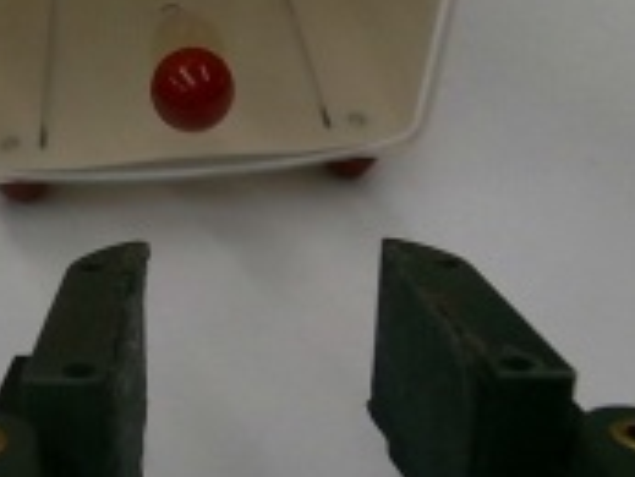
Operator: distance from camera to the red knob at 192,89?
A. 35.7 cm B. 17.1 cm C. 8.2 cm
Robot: B
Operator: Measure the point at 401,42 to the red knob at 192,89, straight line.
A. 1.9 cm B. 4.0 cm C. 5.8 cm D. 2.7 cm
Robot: C
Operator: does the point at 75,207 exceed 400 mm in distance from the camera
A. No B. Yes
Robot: A
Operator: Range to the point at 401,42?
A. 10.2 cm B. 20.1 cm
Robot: B
